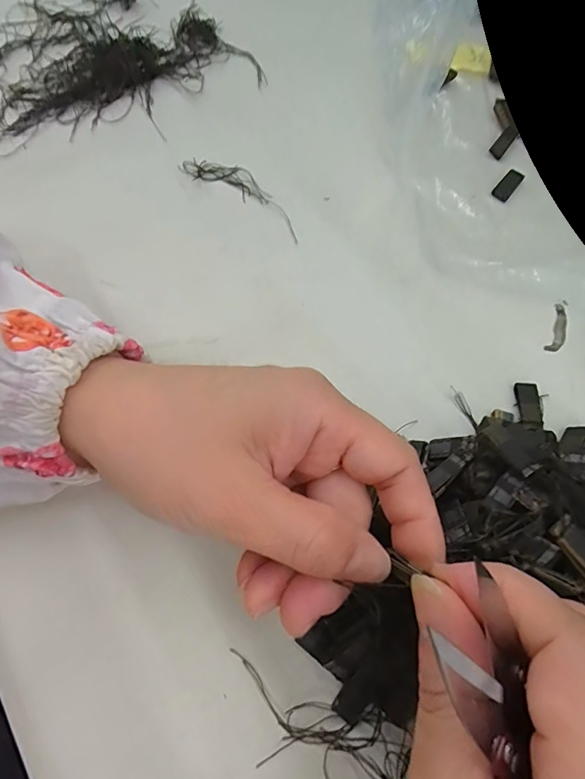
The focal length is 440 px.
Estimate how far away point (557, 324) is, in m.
0.23
